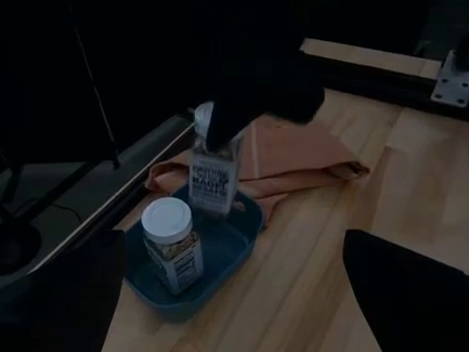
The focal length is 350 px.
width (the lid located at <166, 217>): 0.04 m
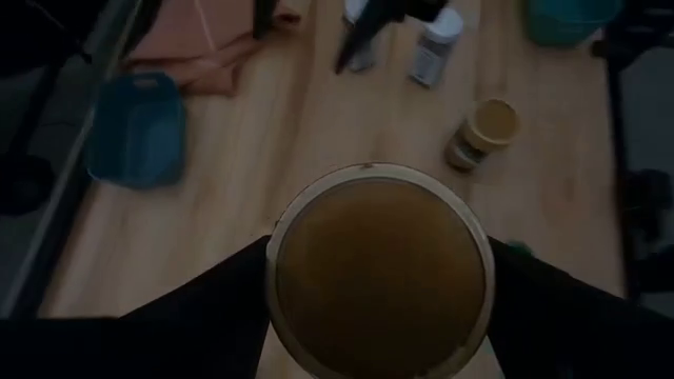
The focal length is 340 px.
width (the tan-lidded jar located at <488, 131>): 0.05 m
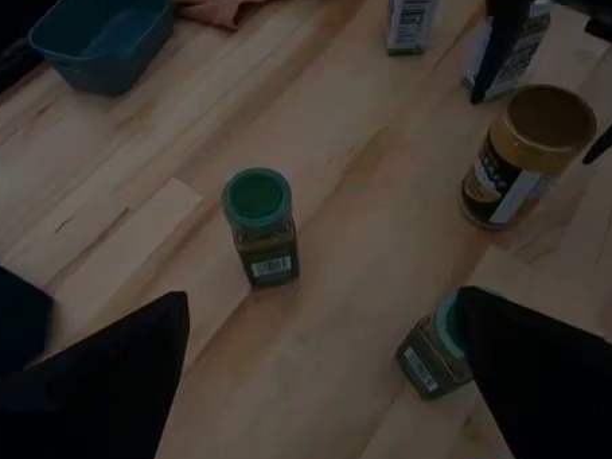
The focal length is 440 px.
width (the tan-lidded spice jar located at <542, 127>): 0.06 m
